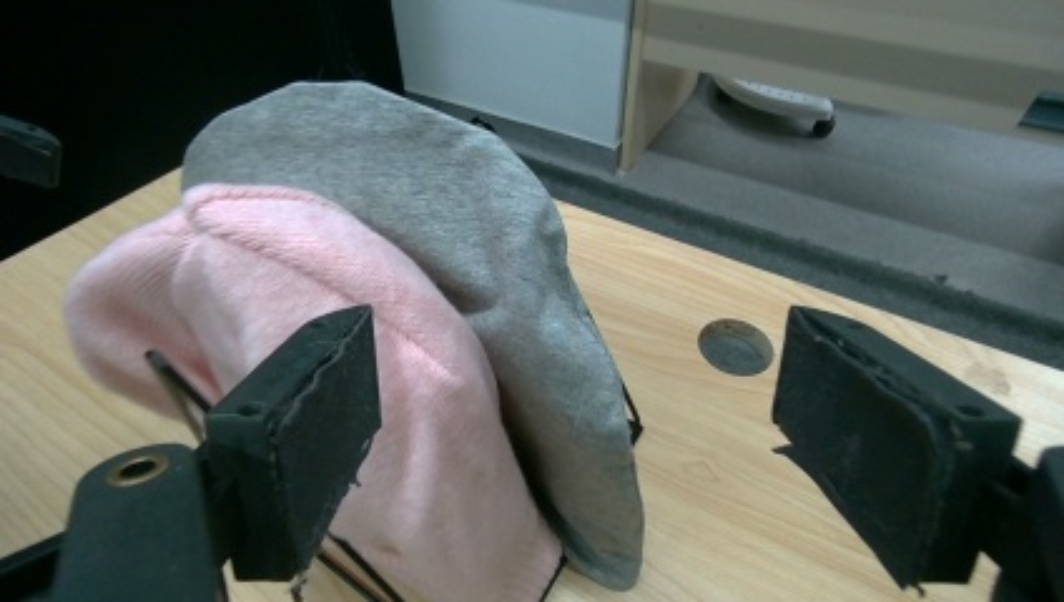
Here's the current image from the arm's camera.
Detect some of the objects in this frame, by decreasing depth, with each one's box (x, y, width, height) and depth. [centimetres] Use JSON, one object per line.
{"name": "pink fleece hat", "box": [65, 186, 497, 413], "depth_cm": 17.4}
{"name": "gray fabric hat", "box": [183, 83, 462, 506], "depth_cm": 16.7}

